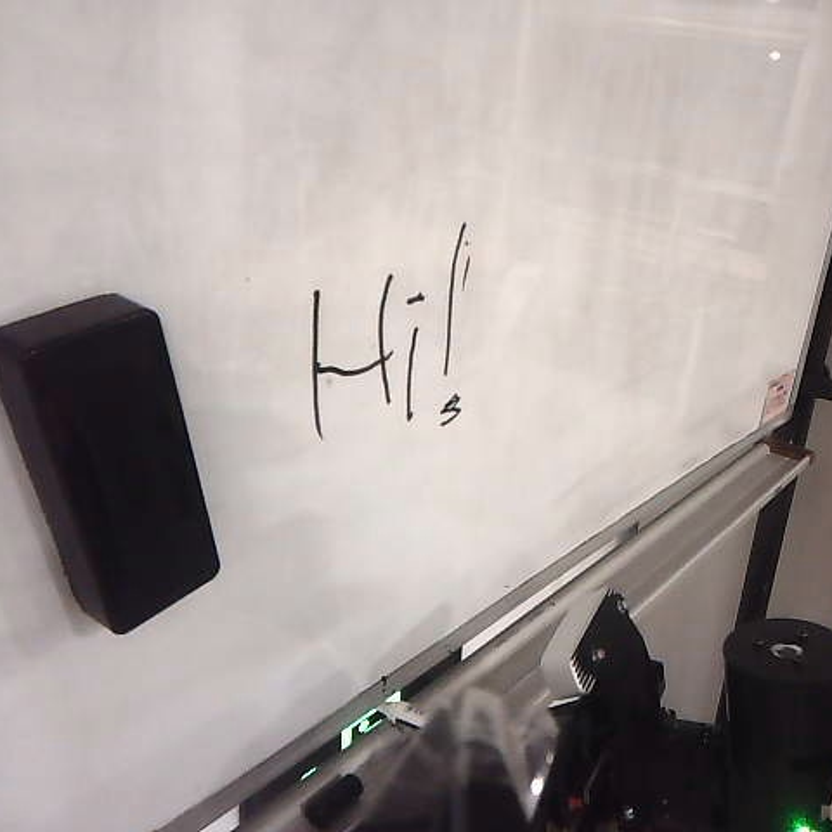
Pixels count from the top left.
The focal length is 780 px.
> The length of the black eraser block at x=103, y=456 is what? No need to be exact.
13 cm.
